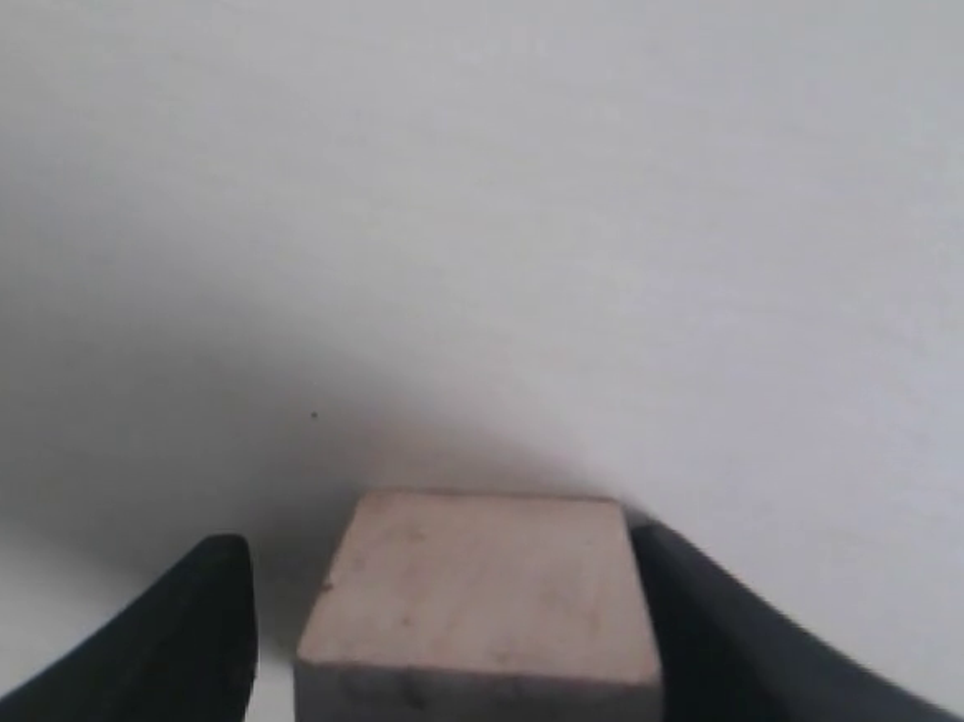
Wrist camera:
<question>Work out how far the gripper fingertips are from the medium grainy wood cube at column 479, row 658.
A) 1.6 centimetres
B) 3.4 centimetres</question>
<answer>B</answer>
